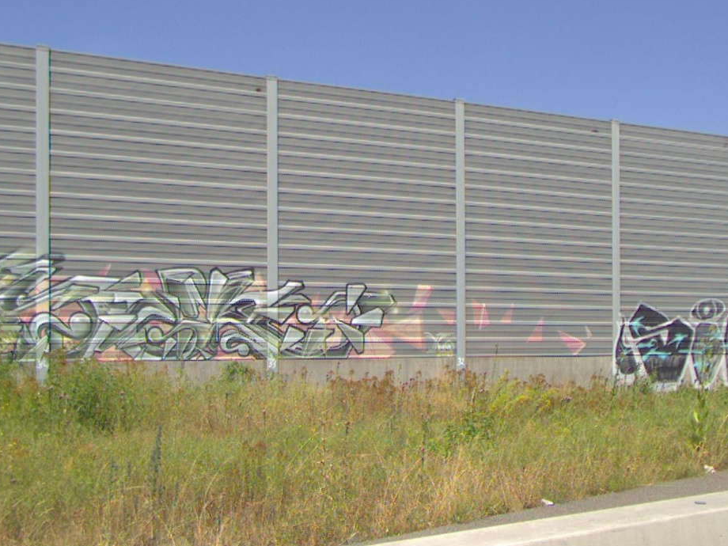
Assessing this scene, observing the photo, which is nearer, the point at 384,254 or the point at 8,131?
the point at 8,131

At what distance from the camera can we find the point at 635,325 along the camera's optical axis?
1791 cm

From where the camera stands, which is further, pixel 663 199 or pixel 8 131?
pixel 663 199

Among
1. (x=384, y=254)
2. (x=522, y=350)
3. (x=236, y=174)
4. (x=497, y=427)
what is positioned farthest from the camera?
(x=522, y=350)

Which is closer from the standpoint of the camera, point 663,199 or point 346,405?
point 346,405

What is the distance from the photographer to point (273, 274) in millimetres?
14248

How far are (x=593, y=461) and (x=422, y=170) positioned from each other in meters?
8.64

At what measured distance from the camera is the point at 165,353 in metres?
13.3

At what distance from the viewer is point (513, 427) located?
9.57m

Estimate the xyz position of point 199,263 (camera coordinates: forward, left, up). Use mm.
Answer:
(13648, 2935, 163)

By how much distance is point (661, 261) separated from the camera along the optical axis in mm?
18380

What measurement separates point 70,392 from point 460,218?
914cm

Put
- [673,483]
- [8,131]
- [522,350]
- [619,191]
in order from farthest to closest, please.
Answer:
[619,191]
[522,350]
[8,131]
[673,483]

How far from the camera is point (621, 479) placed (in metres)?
8.27

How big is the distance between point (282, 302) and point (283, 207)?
169cm

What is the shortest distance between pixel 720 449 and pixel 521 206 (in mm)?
7841

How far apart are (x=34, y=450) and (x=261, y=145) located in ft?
28.9

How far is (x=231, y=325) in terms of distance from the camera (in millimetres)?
13814

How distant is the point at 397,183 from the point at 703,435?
25.2ft

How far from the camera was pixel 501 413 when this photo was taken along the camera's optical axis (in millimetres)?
10832

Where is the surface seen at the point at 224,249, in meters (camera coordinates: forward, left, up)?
(13.87, 2.51, 0.40)

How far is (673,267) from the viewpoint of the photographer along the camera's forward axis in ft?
60.6

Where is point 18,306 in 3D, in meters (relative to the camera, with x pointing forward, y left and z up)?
(12.30, 5.61, -0.52)
